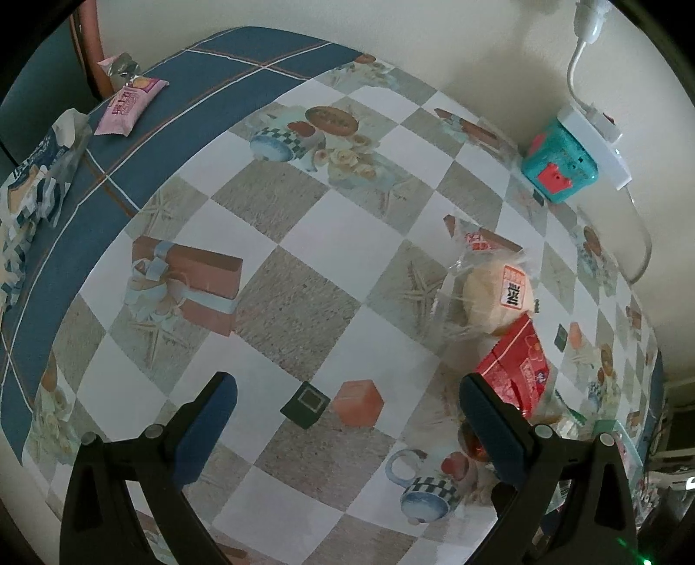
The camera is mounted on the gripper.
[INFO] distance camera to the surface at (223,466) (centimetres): 12.4
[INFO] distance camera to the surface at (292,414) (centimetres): 14.3
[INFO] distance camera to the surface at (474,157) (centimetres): 23.7
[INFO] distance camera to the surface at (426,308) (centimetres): 17.7
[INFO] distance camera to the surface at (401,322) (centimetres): 17.0
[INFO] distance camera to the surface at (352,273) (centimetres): 17.3
